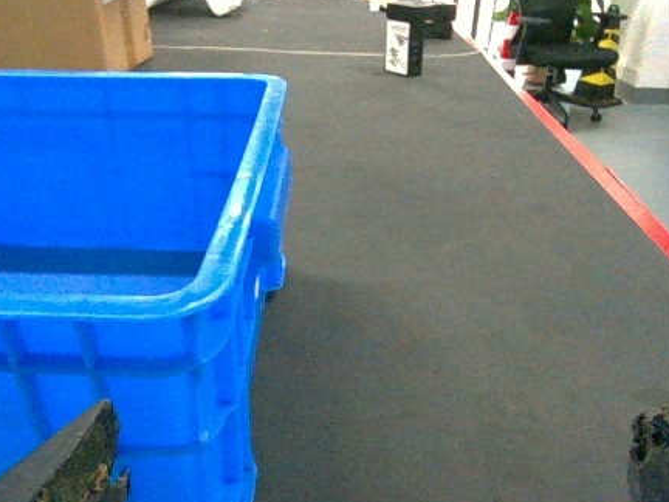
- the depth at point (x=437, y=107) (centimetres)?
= 109
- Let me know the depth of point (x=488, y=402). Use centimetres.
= 43
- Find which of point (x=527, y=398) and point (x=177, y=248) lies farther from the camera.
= point (x=177, y=248)
